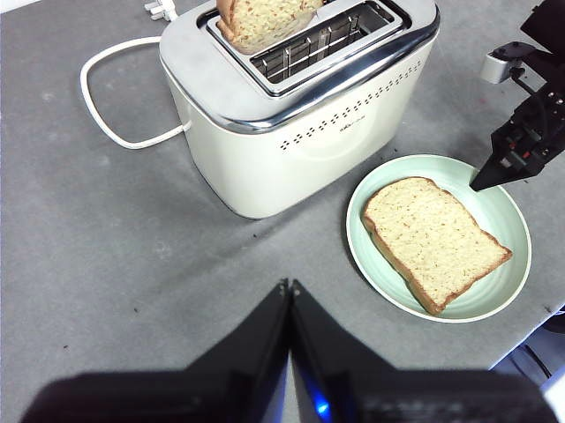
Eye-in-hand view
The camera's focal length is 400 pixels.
### hey which is further back, the pale green plate near <362, 211> or the cream toaster near <300, 142>
pale green plate

### How much further from the lens than point <403, 64> is point <98, 272>, in inches? Round it.
3

### How much distance separates the camera from the bread near <432, 237>, in inches? Round it.
18

### Which one's further back, point <36, 241> or point <47, 383>?
point <36, 241>

### depth from camera for point <350, 89>
(in inches) Round it.
13

### Distance from the pale green plate near <362, 211> to the bread near <432, 237>, in inches? Round it.
3

### How far from the camera would you say point <312, 201> is, in inches? Round it.
19

